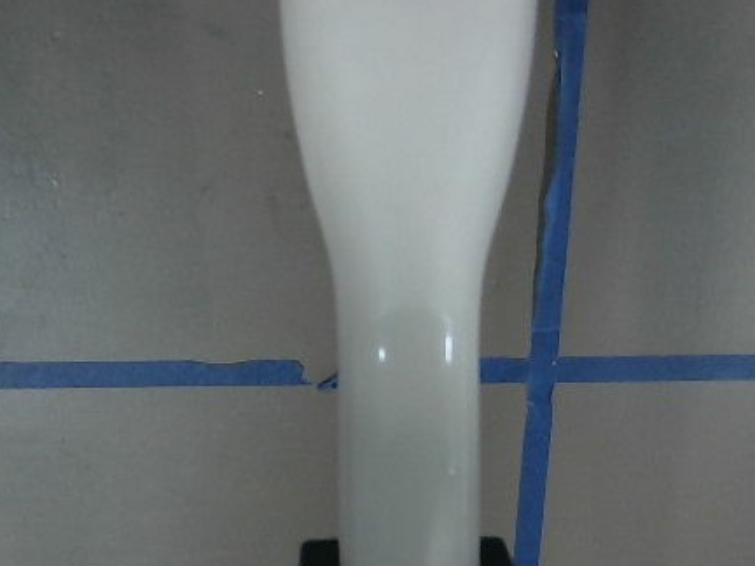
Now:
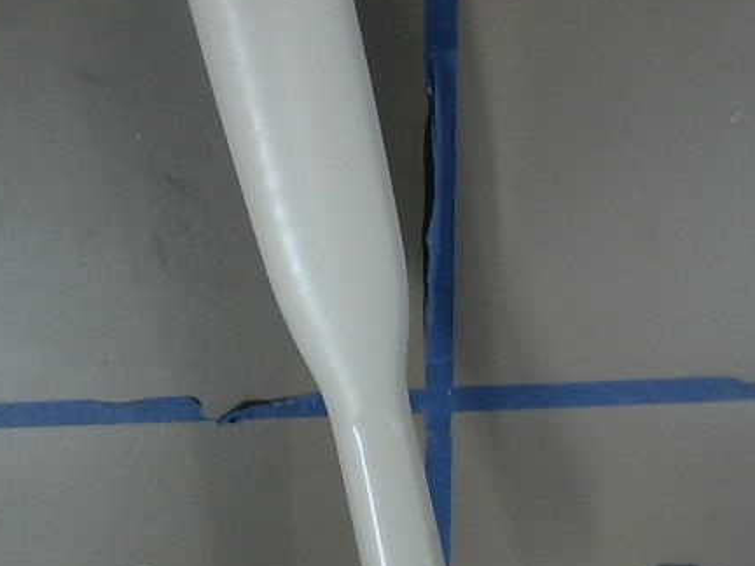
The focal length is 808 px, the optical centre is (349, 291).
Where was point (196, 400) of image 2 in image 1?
[299, 364]
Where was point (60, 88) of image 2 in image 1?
[184, 40]
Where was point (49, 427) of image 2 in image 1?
[149, 387]
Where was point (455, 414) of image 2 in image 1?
[557, 385]
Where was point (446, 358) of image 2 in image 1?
[553, 328]
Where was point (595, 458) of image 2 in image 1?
[694, 433]
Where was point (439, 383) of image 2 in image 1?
[544, 353]
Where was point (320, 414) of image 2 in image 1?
hidden
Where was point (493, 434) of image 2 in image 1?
[594, 406]
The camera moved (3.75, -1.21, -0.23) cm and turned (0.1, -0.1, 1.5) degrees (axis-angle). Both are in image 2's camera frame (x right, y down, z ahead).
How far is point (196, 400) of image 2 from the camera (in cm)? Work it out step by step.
In image 1: (299, 364)
Lens distortion: small
With the camera's turn undone = (299, 364) rotated by (-0.1, 0.1, -1.5) degrees = (302, 367)
Shift in x = 302 − 196 = 106 px
Pixels from centre = 302 − 349 = -47 px
Depth = (focal length × move right − pixels from centre × move ahead) ÷ shift = (808 × 3.75 − (-47) × (-0.23)) ÷ 106 = (3030 − 10.81) ÷ 106 = 3019.19 ÷ 106 = 28.5 cm
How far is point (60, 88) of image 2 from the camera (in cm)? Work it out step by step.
In image 1: (184, 40)
Lens distortion: small
With the camera's turn undone = (184, 40) rotated by (-0.1, 0.1, -1.5) degrees = (179, 46)
Shift in x = 179 − 60 = 119 px
Pixels from centre = 179 − 349 = -170 px
Depth = (focal length × move right − pixels from centre × move ahead) ÷ shift = (808 × 3.75 − (-170) × (-0.23)) ÷ 119 = (3030 − 39.1) ÷ 119 = 2990.9 ÷ 119 = 25.1 cm
